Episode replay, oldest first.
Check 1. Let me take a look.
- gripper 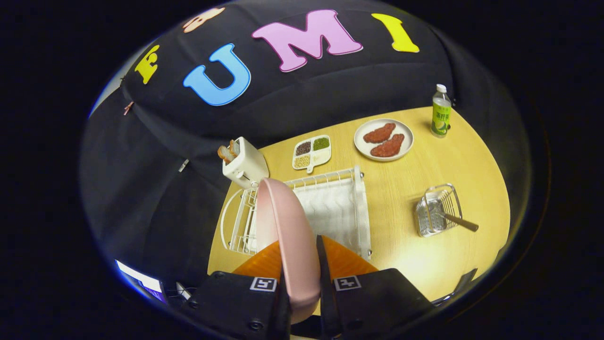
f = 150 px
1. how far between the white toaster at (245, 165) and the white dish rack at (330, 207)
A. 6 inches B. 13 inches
B. 13 inches
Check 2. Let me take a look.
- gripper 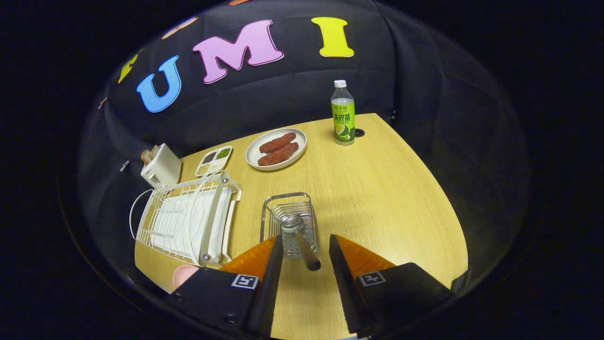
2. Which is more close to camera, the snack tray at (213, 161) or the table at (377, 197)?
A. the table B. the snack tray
A. the table
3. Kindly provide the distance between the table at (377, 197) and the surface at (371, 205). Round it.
1 inch
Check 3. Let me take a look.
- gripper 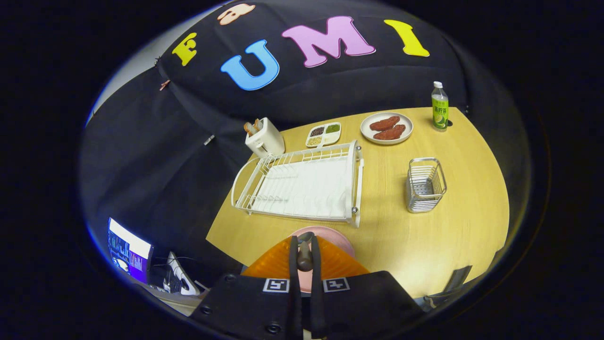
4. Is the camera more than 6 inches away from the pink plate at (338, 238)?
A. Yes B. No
A. Yes
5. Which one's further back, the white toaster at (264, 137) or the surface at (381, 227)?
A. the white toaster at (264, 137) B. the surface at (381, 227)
A. the white toaster at (264, 137)
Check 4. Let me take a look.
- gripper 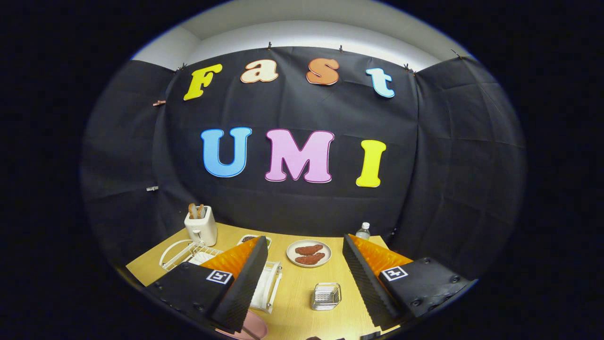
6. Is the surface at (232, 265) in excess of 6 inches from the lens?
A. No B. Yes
A. No
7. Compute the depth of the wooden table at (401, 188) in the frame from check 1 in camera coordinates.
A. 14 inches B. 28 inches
A. 14 inches
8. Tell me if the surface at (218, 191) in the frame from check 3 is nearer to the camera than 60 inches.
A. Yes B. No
A. Yes
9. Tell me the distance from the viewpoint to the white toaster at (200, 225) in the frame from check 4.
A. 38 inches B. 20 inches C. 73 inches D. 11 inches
B. 20 inches
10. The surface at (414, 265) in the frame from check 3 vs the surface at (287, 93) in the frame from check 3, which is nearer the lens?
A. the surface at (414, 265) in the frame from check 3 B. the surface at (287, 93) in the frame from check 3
A. the surface at (414, 265) in the frame from check 3
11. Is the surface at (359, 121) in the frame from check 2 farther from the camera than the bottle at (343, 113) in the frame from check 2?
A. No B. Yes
B. Yes
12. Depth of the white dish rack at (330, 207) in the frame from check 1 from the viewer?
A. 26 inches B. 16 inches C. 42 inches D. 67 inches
B. 16 inches
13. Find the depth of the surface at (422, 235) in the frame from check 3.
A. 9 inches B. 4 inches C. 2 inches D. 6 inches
A. 9 inches
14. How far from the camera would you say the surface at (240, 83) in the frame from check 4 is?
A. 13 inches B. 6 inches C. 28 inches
C. 28 inches
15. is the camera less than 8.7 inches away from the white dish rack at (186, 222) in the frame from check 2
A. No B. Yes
A. No
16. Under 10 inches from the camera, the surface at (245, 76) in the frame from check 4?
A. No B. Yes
A. No
